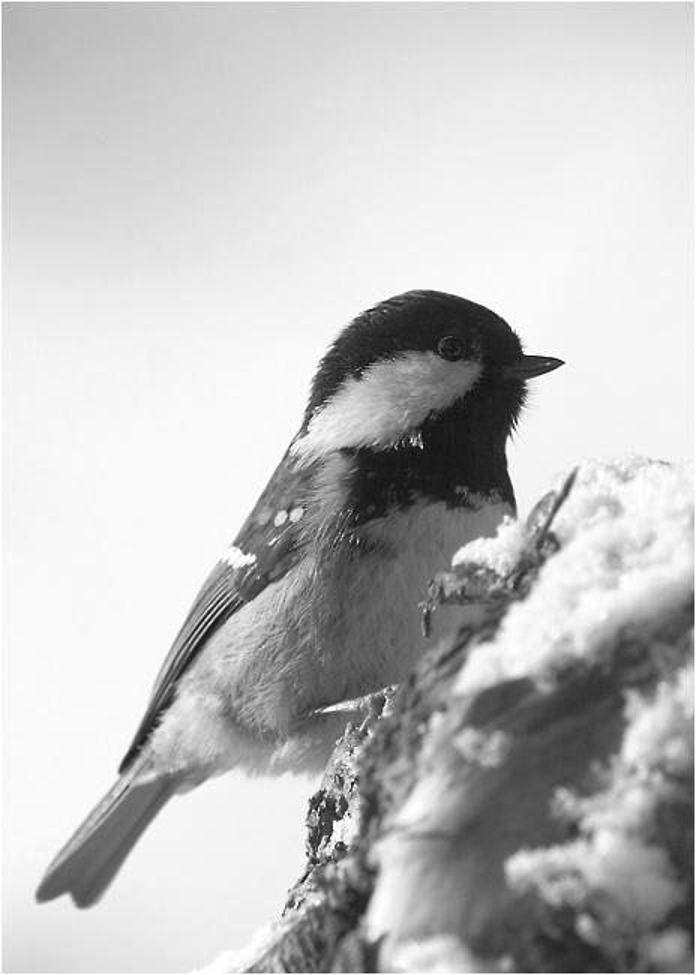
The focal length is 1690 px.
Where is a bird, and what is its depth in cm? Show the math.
Position in the image: (324, 566)
Edge pixels: (90, 903), (495, 314)
Size in the image = sqrt((495 - 90)**2 + (903 - 314)**2) = 715 px
True size ~ 10.4 cm
Distance = focal length * true size / size in the image = 1690 * 10.4 / 715 = 24.6 cm
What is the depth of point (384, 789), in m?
0.15
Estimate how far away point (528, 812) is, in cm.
14.3
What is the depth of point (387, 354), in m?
0.25
